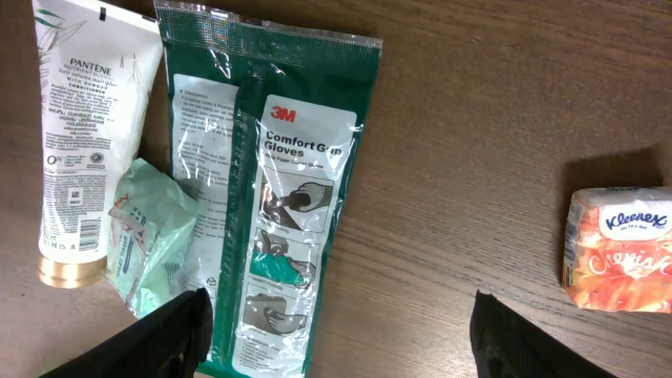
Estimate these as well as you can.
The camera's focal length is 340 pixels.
Lining my fingers up with the teal packet @ <154, 211> takes a sideways move of 12.7 centimeters to the left.
The forward offset of the teal packet @ <154, 211> from the gripper's fingertips along the tool axis is 13.8 centimeters.
